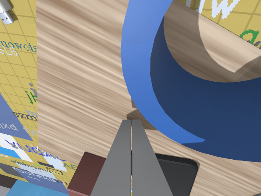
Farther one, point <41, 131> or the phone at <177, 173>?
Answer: point <41, 131>
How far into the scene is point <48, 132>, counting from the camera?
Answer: 21.3 cm
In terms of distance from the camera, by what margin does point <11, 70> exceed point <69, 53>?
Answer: 2.9 cm
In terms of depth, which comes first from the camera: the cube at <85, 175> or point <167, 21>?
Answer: point <167, 21>
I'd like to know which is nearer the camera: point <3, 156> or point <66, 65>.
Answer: point <66, 65>
